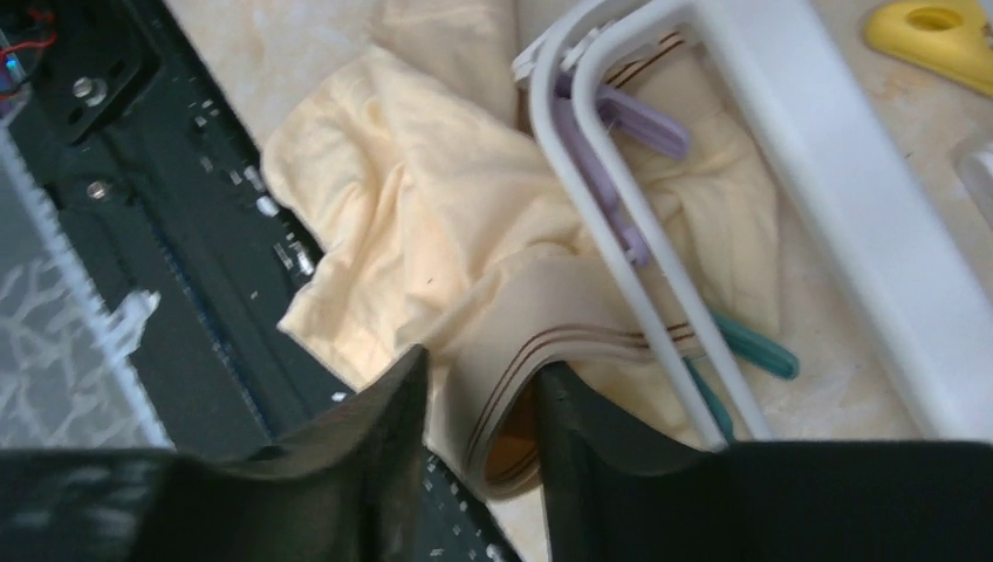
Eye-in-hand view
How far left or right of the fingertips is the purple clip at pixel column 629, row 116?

4.6 centimeters to the right

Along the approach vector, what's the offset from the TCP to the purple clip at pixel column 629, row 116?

6.4 centimeters

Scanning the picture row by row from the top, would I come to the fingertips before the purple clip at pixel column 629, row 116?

no

